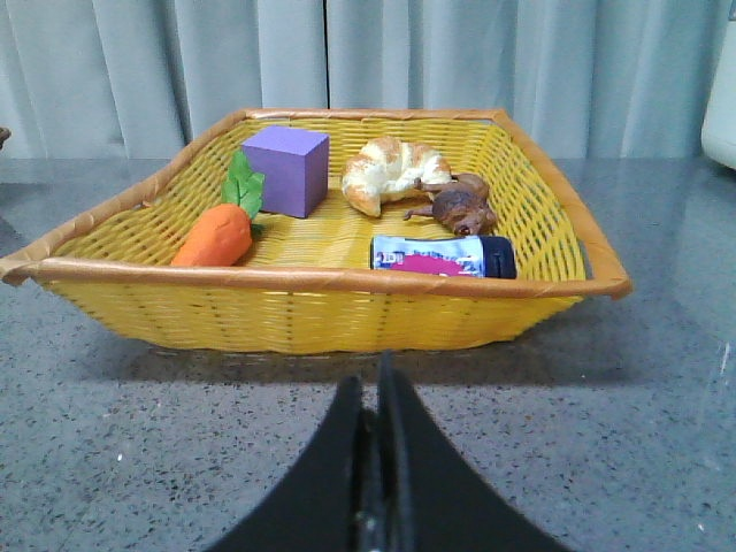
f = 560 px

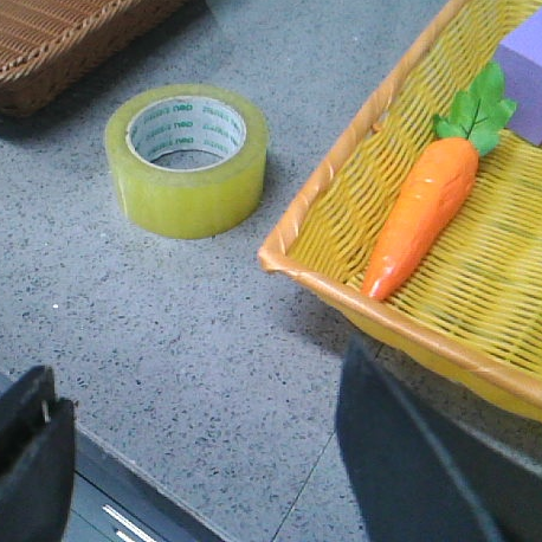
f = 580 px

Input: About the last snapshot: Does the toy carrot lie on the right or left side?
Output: right
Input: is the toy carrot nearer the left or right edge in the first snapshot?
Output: left
